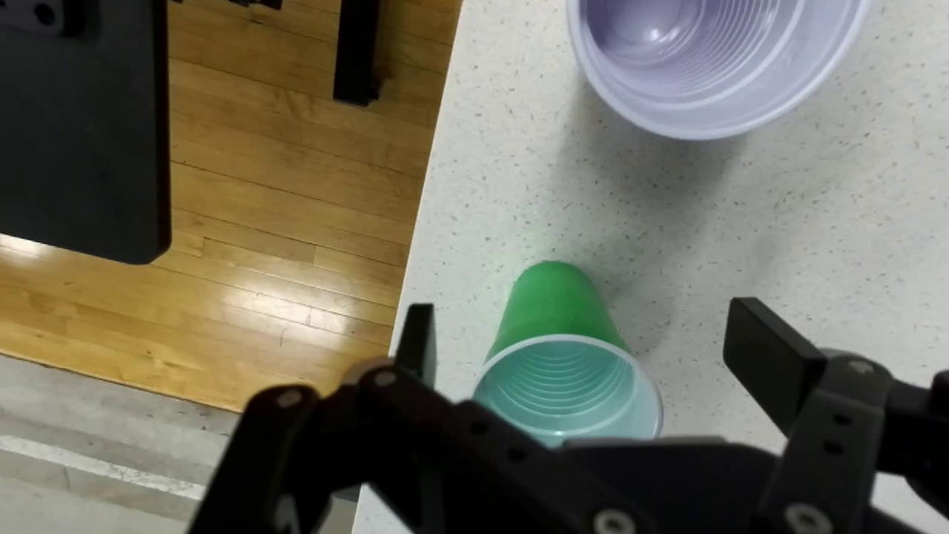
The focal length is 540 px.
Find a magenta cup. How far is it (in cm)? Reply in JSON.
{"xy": [703, 65], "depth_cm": 26.8}
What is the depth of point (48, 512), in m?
1.651
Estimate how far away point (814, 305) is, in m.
0.340
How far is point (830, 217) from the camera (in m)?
0.318
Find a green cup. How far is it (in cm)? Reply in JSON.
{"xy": [565, 384], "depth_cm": 30.8}
